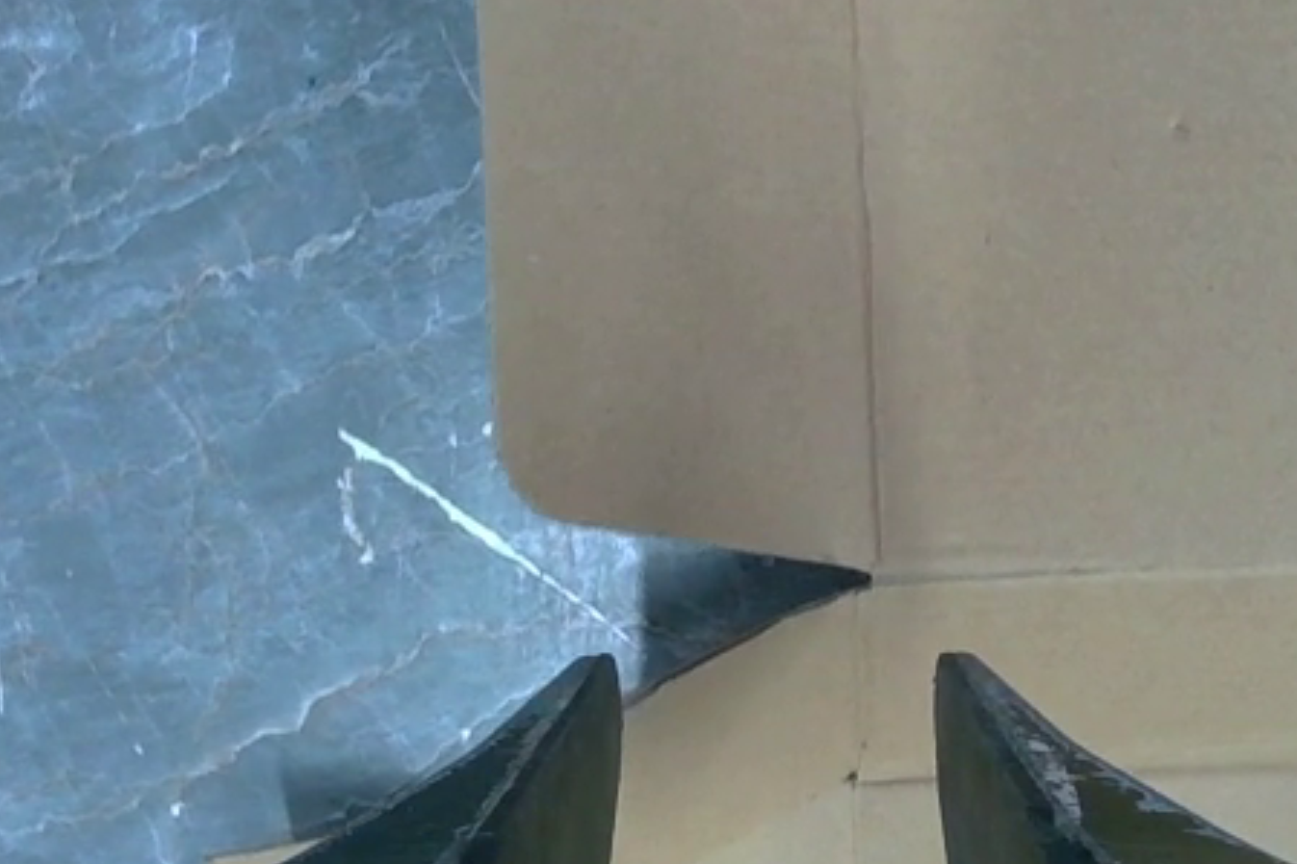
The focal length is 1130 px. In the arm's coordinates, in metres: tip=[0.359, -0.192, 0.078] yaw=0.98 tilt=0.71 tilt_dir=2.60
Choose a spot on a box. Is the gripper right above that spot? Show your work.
Box: at (1145, 255)
Spot straight below the gripper: (777, 586)
Gap right in the picture: about 0.063 m
Gap up in the picture: about 0.058 m
Picture right, in the arm's axes = (cos(yaw), sin(yaw)) = (cos(0.98), sin(0.98)) = (0.557, 0.830)
Picture up, in the arm's axes = (-sin(yaw), cos(yaw)) = (-0.830, 0.557)
Move = gap right * picture right + gap up * picture up = 0.063 * (0.557, 0.830) + 0.058 * (-0.830, 0.557) = (-0.013, 0.085) m
Target = tip + move = (0.359, -0.192) + (-0.013, 0.085) = (0.346, -0.107) m
Length of the move = sqrt((-0.013)^2 + 0.085^2) = 0.086 m
Lined up (within 0.02 m)? 0.086 >= 0.02, so no
